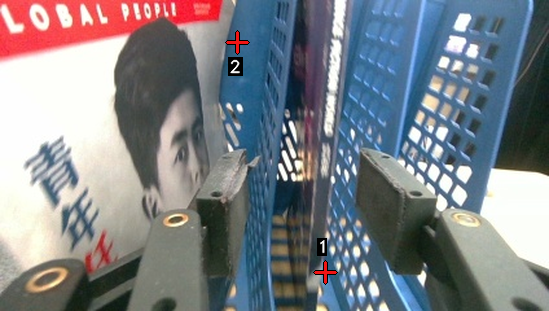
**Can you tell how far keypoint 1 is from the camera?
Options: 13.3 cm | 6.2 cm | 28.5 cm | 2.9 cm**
28.5 cm

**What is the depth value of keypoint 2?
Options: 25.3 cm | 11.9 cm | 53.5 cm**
25.3 cm

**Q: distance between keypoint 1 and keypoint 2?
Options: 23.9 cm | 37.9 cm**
23.9 cm

